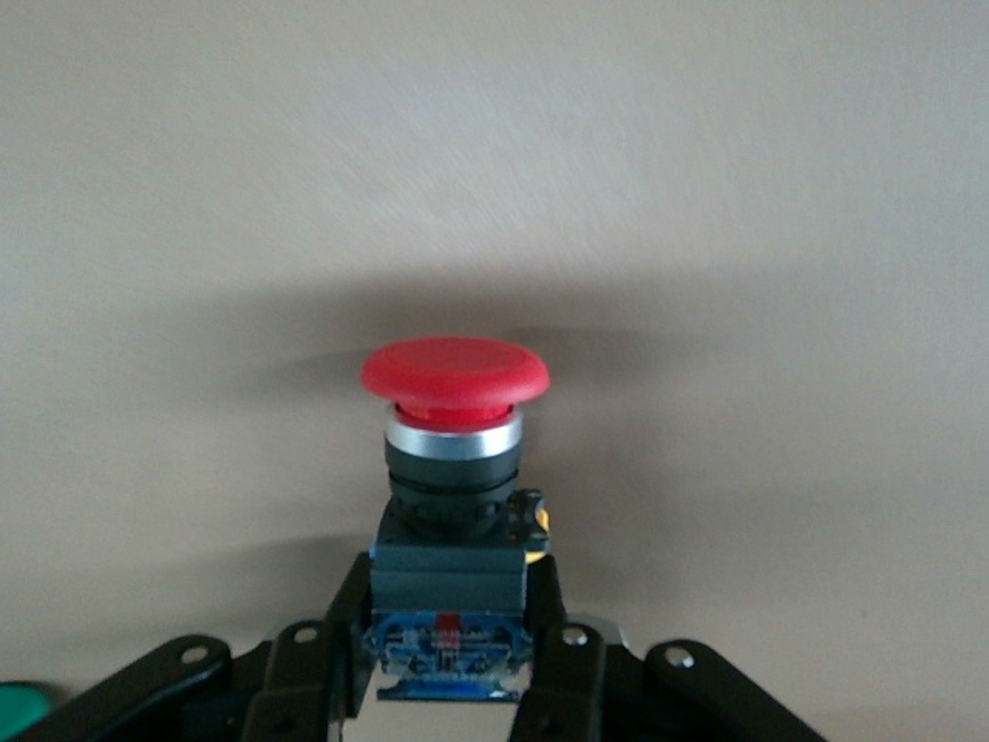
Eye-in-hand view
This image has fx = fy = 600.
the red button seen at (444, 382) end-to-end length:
0.039 metres
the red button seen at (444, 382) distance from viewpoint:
0.119 metres
